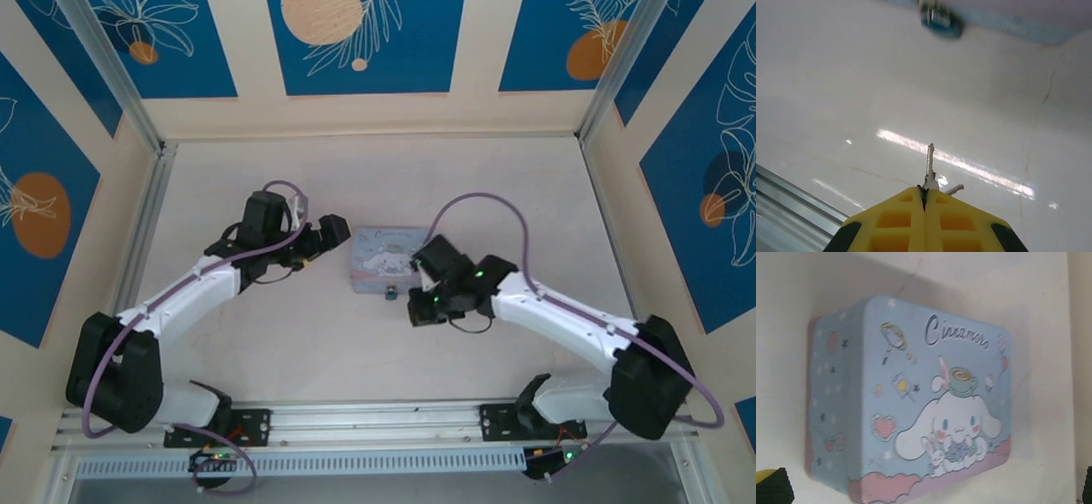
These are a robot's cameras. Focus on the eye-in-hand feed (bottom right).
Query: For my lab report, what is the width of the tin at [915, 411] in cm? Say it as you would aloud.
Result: thirteen centimetres
